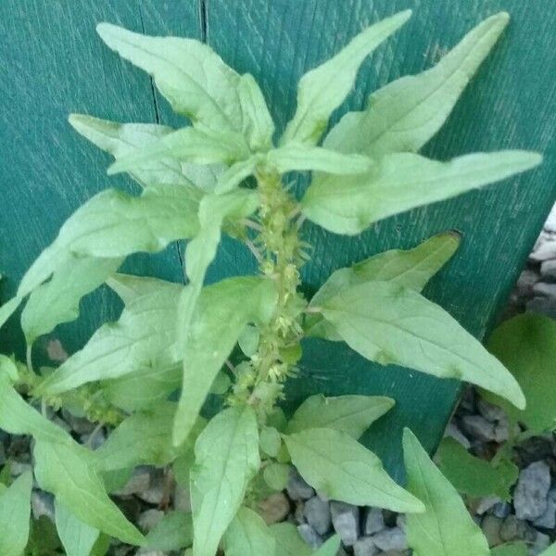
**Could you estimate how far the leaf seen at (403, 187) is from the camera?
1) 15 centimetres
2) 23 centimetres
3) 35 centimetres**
3

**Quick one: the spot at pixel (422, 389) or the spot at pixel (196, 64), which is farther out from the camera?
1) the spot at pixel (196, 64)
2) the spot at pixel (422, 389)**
2

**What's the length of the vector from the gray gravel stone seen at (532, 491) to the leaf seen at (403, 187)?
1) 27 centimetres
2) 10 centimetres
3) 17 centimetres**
1

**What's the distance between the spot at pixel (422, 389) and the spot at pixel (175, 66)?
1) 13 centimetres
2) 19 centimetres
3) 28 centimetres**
2

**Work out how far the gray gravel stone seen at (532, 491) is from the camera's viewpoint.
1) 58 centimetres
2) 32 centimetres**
1

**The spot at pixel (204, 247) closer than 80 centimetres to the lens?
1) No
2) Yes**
2

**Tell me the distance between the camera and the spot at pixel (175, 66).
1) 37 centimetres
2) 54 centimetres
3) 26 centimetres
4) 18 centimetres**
1

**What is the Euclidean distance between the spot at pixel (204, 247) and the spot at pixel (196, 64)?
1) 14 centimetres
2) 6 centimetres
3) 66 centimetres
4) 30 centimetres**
2

